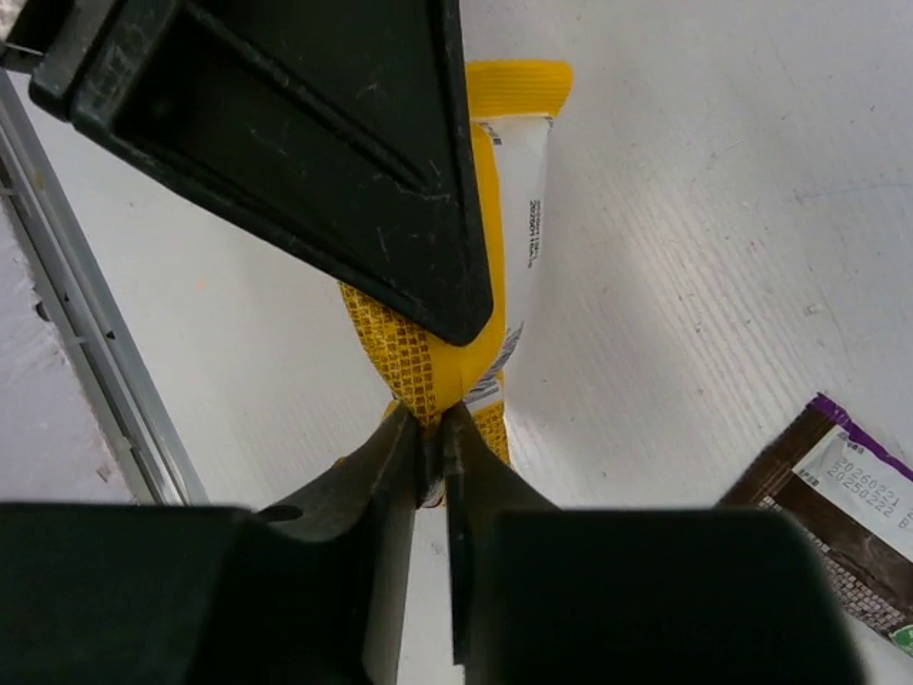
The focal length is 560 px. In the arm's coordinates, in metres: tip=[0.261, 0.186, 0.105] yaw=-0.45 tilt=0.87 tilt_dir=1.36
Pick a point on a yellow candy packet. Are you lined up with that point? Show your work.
Yellow candy packet: at (417, 360)
Where the gripper would land if it went straight down: (433, 413)
Offset right in the picture: about 0.002 m
Offset up in the picture: about 0.016 m
Picture right, in the arm's axes = (cos(yaw), sin(yaw)) = (cos(-0.45), sin(-0.45)) = (0.900, -0.435)
Picture up, in the arm's axes = (-sin(yaw), cos(yaw)) = (0.435, 0.900)
Move = offset right * picture right + offset up * picture up = 0.002 * (0.900, -0.435) + 0.016 * (0.435, 0.900) = (0.009, 0.014) m
Goal = tip + move = (0.261, 0.186) + (0.009, 0.014) = (0.270, 0.200) m
Length of the move = sqrt(0.009^2 + 0.014^2) = 0.017 m
Lined up (within 0.02 m)? 0.017 < 0.02, so yes
